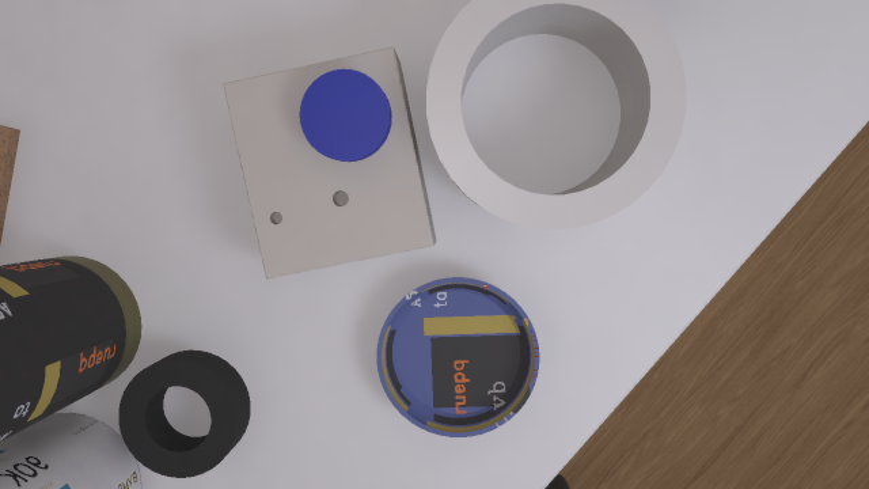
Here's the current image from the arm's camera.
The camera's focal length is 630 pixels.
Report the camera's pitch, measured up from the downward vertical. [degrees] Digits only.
5
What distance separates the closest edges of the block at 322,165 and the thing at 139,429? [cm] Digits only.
5.5
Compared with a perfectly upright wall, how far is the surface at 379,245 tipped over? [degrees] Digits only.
90
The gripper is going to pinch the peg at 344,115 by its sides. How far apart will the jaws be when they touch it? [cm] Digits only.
3.8
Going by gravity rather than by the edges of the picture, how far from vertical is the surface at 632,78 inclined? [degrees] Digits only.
0
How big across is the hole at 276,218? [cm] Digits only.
0.6
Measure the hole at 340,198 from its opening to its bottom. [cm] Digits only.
0.8
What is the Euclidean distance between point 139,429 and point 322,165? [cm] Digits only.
15.6
